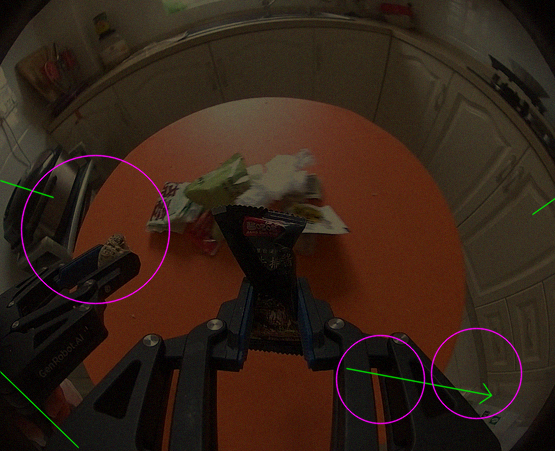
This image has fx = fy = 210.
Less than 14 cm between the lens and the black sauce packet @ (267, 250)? Yes.
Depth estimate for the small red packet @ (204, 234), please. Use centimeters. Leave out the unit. 21.3
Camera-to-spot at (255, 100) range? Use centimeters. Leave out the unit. 34.5
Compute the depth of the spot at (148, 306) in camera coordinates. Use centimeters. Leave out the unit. 18.9
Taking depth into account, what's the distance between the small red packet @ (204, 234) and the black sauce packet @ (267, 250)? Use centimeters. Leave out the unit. 12.6
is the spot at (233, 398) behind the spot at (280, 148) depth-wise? No.
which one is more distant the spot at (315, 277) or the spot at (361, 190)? spot at (361, 190)
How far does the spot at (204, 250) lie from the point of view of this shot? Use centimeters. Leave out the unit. 21.0
